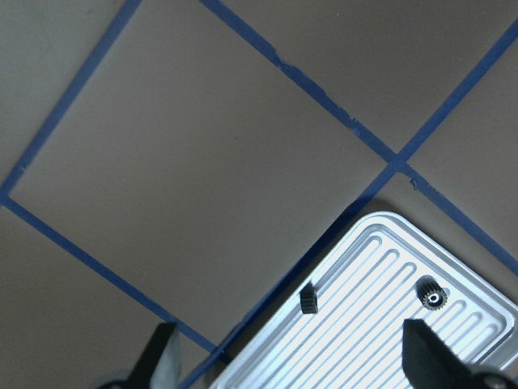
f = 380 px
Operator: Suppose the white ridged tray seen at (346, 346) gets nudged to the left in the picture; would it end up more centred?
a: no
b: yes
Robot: b
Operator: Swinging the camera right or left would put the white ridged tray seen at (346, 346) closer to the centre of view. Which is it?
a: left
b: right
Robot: b
